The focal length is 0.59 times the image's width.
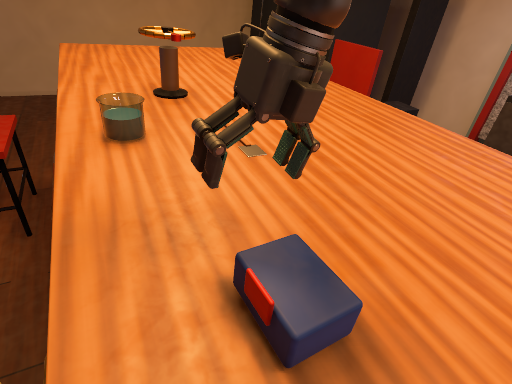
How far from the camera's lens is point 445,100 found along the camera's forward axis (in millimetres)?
3170

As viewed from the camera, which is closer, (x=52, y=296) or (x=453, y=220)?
(x=52, y=296)

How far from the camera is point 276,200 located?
0.546 meters

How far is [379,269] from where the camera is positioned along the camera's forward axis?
0.427m

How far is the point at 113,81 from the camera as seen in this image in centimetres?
106.1

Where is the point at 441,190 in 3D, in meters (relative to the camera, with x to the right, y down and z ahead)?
(0.385, -0.003, 0.638)

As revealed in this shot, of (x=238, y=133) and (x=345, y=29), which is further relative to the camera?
(x=345, y=29)

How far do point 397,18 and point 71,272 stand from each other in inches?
163.55

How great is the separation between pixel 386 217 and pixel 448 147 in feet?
1.539

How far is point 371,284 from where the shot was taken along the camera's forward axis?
40.3 cm

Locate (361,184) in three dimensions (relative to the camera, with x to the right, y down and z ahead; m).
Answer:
(0.215, -0.015, 0.625)

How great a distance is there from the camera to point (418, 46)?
280.2 cm

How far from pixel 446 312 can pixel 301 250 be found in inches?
7.75

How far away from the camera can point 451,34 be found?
3010mm

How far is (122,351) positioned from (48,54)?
384.2cm

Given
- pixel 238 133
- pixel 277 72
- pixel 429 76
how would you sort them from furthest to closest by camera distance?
1. pixel 429 76
2. pixel 238 133
3. pixel 277 72

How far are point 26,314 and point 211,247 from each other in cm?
122.5

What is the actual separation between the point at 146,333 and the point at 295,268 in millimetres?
169

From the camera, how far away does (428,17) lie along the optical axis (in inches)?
105.34

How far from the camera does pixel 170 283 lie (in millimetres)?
372

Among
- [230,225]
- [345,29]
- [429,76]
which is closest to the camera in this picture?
[230,225]

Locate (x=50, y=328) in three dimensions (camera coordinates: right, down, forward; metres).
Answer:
(-0.208, 0.138, 0.311)
